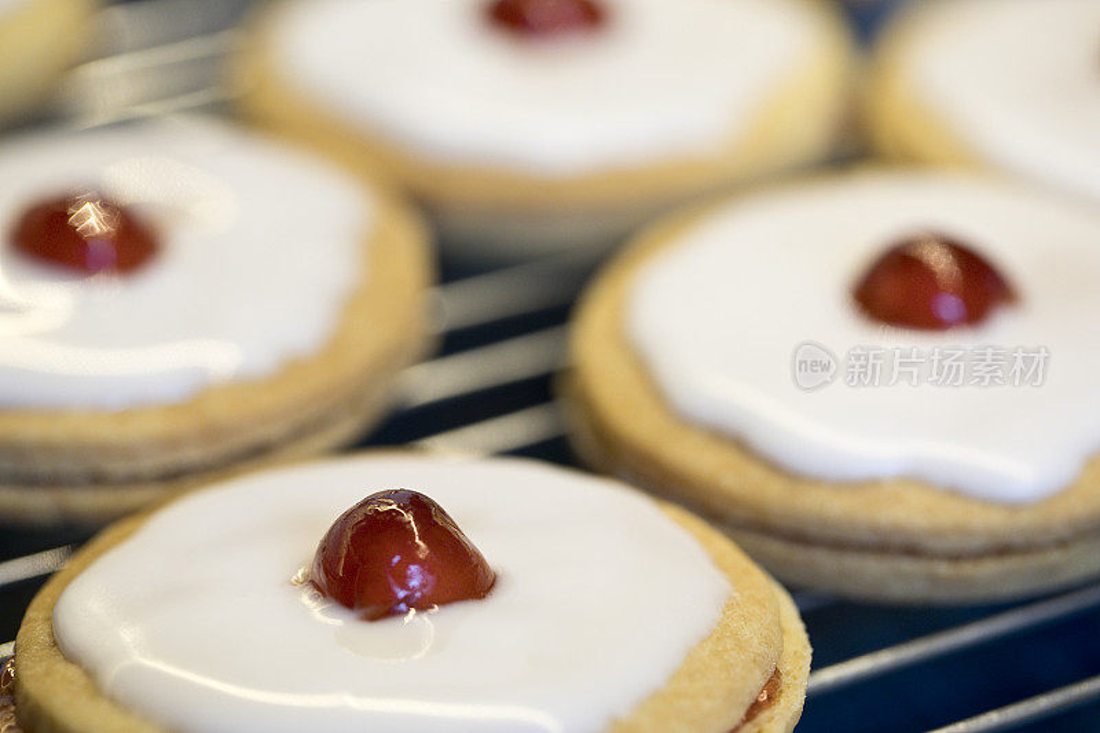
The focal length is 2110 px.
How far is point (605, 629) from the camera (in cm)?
19.8
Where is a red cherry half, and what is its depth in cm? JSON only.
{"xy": [398, 557], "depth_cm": 19.9}
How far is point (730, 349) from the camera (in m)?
0.24
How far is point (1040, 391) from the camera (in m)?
0.23
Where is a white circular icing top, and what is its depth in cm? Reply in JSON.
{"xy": [417, 669], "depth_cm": 19.3}
